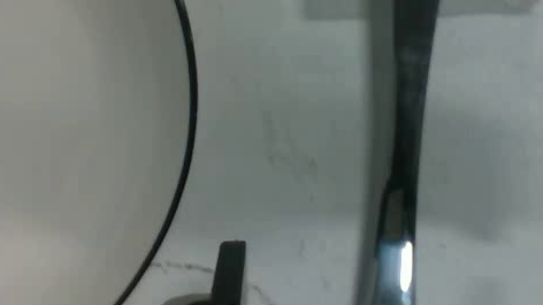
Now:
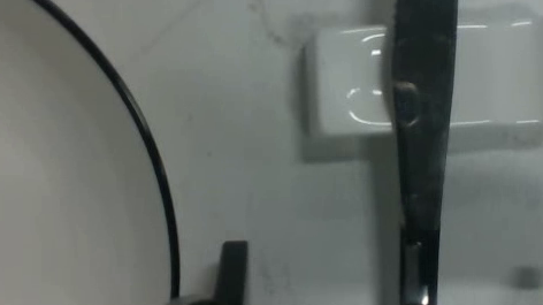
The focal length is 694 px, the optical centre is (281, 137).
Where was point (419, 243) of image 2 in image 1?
[408, 95]
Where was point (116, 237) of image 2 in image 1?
[132, 77]
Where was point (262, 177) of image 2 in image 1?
[267, 31]
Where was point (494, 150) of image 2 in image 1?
[483, 14]
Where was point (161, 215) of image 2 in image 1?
[173, 60]
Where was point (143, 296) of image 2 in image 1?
[155, 131]
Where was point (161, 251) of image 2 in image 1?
[172, 92]
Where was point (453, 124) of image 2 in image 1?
out of view
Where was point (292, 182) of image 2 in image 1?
[295, 37]
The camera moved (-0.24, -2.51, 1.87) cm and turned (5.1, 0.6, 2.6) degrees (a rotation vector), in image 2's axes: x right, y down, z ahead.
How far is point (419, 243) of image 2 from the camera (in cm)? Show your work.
In image 1: (408, 95)
Lens distortion: small
With the camera's turn undone = (408, 95) rotated by (-5.1, -0.6, -2.6) degrees = (400, 151)
Shift in y = 151 - 243 = -92 px
Pixels from centre = 151 - 137 = 14 px
Depth = (focal length * move down - pixels from centre * move ahead) / shift = (694 * (-2.51) - 14 * 1.87) / (-92) = (-1741.94 - 26.18) / (-92) = -1768.12 / (-92) = 19.2 cm
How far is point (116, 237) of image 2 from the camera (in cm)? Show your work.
In image 1: (132, 77)
Lens distortion: small
With the camera's turn undone = (132, 77) rotated by (-5.1, -0.6, -2.6) degrees = (124, 146)
Shift in y = 146 - 237 = -91 px
Pixels from centre = 146 - 137 = 9 px
Depth = (focal length * move down - pixels from centre * move ahead) / shift = (694 * (-2.51) - 9 * 1.87) / (-91) = (-1741.94 - 16.83) / (-91) = -1758.77 / (-91) = 19.3 cm
